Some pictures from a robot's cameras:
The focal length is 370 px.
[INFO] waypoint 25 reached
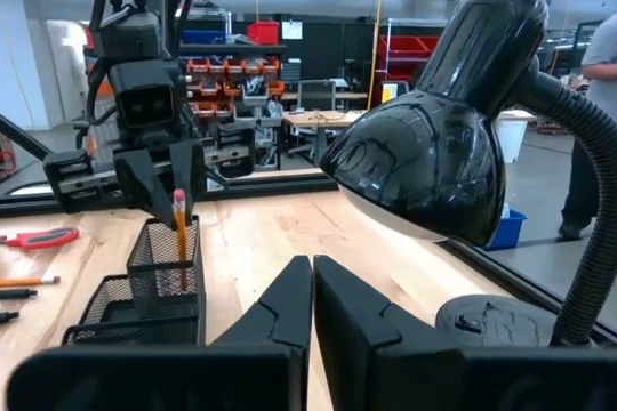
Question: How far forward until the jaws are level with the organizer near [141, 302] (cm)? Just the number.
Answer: 18

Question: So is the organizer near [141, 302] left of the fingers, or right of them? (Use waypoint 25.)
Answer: left

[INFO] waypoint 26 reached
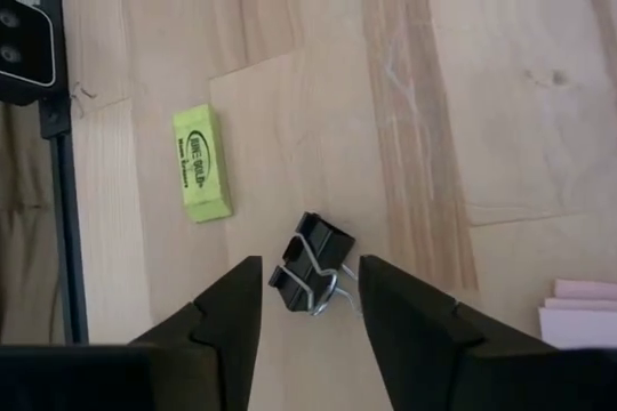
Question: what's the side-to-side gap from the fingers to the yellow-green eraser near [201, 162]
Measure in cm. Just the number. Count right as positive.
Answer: -4

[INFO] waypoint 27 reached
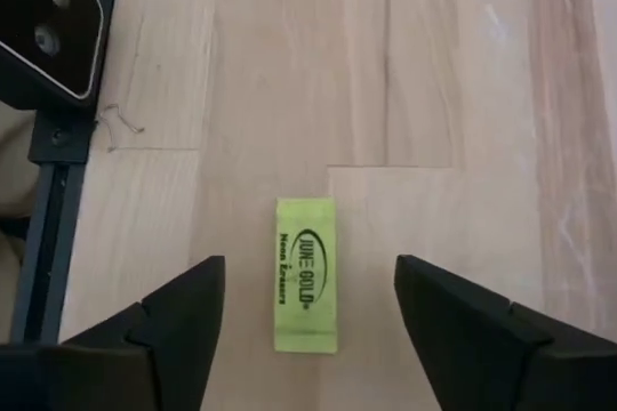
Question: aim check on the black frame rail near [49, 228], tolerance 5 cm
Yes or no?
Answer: No

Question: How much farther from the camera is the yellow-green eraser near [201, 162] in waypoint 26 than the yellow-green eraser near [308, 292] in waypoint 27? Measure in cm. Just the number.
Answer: 4

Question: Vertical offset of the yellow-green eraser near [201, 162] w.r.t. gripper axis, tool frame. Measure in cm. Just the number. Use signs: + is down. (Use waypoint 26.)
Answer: -2

